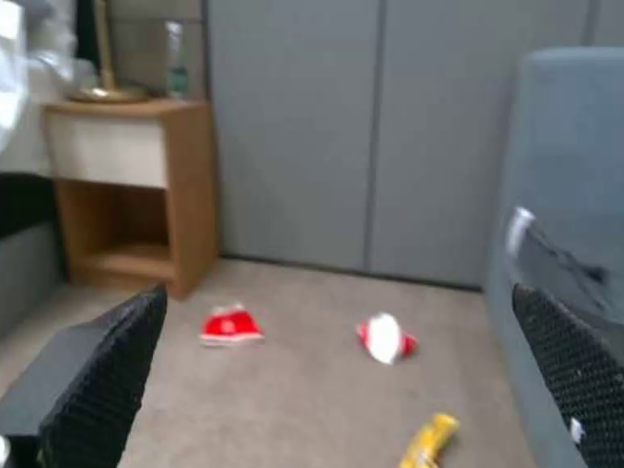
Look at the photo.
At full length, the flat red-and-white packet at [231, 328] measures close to 14.6 cm.
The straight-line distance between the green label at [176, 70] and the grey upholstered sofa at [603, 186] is 119.0 cm.
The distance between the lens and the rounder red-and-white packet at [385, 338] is 103.7 cm.
